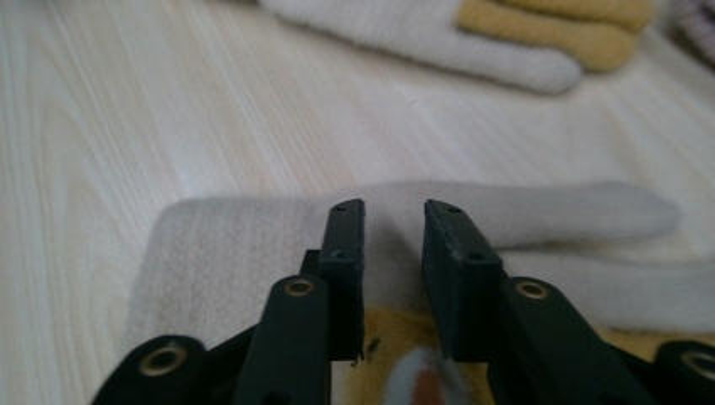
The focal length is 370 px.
The nearer to the camera, of the spot at pixel (250, 287) and the spot at pixel (375, 122), is the spot at pixel (250, 287).
The nearer to the camera, of the spot at pixel (26, 124) and the spot at pixel (390, 334), is the spot at pixel (390, 334).
The nearer to the camera, of the spot at pixel (430, 232) and the spot at pixel (360, 178), is the spot at pixel (430, 232).
In this image, the depth of the spot at pixel (582, 270) is roughly 94 mm.
